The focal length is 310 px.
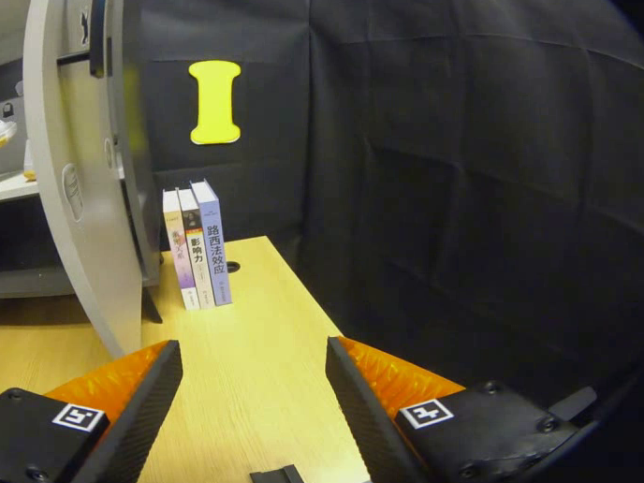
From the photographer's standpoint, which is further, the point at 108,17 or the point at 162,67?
the point at 162,67

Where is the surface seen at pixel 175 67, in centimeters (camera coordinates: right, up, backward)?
(-37.3, 53.9, -60.5)

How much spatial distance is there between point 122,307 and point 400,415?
30.0 cm

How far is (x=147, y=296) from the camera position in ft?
1.624

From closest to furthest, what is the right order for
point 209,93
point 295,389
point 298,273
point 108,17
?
1. point 108,17
2. point 295,389
3. point 209,93
4. point 298,273

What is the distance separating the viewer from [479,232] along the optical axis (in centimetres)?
64.5

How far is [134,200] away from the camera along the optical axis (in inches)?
14.64

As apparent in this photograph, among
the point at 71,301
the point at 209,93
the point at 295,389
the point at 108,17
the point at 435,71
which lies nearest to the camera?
the point at 108,17

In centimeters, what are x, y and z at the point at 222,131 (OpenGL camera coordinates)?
(-28.5, 37.0, -78.7)

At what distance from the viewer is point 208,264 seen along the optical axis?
535 mm

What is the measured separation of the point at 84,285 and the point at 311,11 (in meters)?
1.145

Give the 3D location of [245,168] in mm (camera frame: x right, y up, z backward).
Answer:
(-239, 267, -901)

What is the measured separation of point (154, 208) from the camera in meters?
0.549

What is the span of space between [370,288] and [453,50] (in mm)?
835

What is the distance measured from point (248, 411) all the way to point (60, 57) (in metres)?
0.524

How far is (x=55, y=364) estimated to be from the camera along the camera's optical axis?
1.071ft

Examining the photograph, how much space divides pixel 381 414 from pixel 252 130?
935 millimetres

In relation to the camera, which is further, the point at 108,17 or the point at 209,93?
the point at 209,93

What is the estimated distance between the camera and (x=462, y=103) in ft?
1.857

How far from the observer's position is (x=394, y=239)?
865 millimetres

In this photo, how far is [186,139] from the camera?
720 mm

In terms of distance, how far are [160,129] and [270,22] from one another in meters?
0.567

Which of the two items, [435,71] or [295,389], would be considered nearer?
[295,389]
